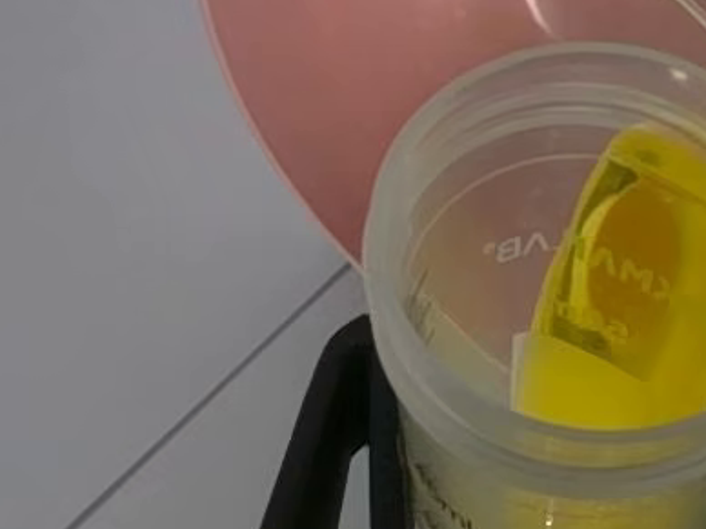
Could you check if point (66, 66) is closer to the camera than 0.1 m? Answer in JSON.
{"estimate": false}

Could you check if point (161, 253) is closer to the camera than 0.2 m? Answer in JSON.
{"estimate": false}

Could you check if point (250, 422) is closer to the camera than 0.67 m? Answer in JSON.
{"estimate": true}

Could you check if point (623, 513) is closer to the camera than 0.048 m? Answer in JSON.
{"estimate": false}

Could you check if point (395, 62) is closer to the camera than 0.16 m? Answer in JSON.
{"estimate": false}

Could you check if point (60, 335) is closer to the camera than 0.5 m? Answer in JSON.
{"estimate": true}

